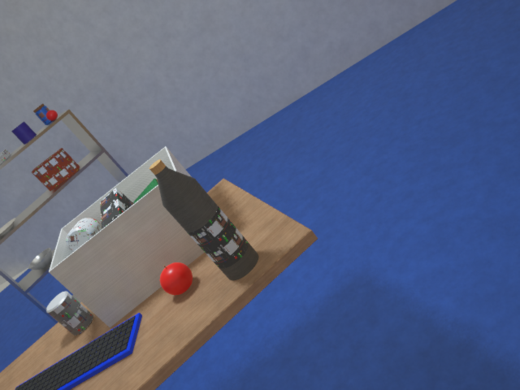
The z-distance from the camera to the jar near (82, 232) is 1.37 m.
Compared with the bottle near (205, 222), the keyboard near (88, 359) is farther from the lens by 0.17 m.
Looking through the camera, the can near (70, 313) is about 1.38 m away.
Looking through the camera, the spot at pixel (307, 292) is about 2.29 m away.
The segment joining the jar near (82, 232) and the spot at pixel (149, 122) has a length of 3.48 m.
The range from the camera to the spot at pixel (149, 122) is 4.71 m.
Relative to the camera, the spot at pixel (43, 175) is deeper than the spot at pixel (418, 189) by 0.54 m.
